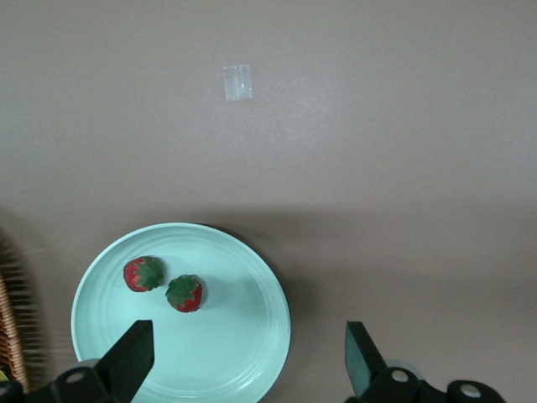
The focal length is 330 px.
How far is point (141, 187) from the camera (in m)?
0.302
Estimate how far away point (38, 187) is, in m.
0.300
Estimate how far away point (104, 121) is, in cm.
29.4
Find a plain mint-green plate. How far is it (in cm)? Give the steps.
Pixel: (235, 353)
Edges: (71, 313), (289, 313)
Apparent size = 289 - 71 = 218 px
Real size ≈ 19.4 cm
Distance from the camera = focal length * real size / apparent size = 330 * 19.4 / 218 = 29.4 cm
